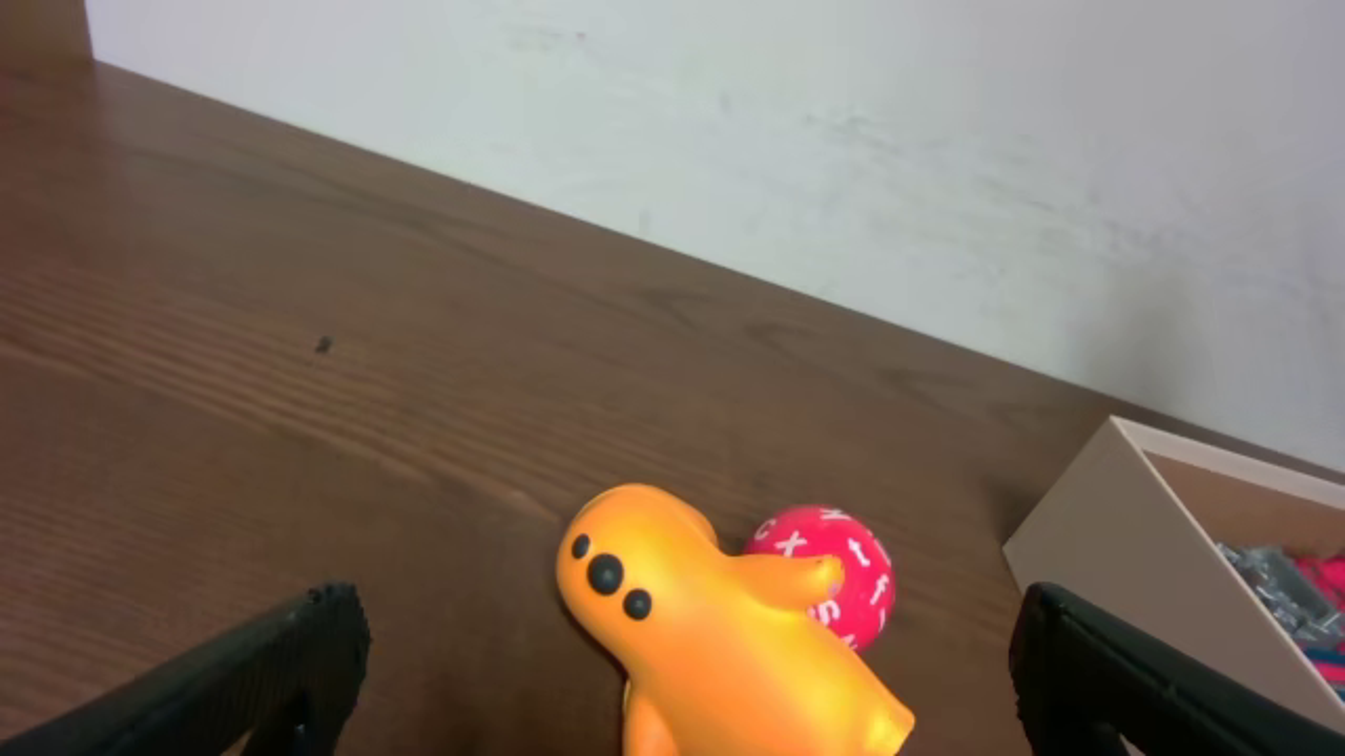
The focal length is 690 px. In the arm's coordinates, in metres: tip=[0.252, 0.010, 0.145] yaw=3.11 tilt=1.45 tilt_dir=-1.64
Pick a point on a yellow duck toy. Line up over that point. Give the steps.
Yellow duck toy: at (749, 685)
Where the gripper would land: below the picture
Error right in the picture: about 0.058 m
Error up in the picture: about 0.067 m
Picture right, in the arm's axes = (cos(yaw), sin(yaw)) = (cos(3.11), sin(3.11)) = (-1.000, 0.032)
Picture up, in the arm's axes = (-sin(yaw), cos(yaw)) = (-0.032, -1.000)
Move = error right * picture right + error up * picture up = 0.058 * (-1.000, 0.032) + 0.067 * (-0.032, -1.000) = (-0.060, -0.065) m
Goal = tip + move = (0.252, 0.010) + (-0.060, -0.065) = (0.192, -0.055) m
Length of the move = sqrt((-0.060)^2 + (-0.065)^2) = 0.088 m
Lined up already (within 0.02 m)? 0.088 >= 0.02, so no
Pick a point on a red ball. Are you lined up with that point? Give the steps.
Red ball: at (810, 532)
Where the gripper would land: below the picture
Error right in the picture: about 0.088 m
Error up in the picture: about 0.137 m
Picture right, in the arm's axes = (cos(yaw), sin(yaw)) = (cos(3.11), sin(3.11)) = (-1.000, 0.032)
Picture up, in the arm's axes = (-sin(yaw), cos(yaw)) = (-0.032, -1.000)
Move = error right * picture right + error up * picture up = 0.088 * (-1.000, 0.032) + 0.137 * (-0.032, -1.000) = (-0.092, -0.134) m
Goal = tip + move = (0.252, 0.010) + (-0.092, -0.134) = (0.160, -0.124) m
Length of the move = sqrt((-0.092)^2 + (-0.134)^2) = 0.163 m
Lined up (within 0.02 m)? 0.163 >= 0.02, so no
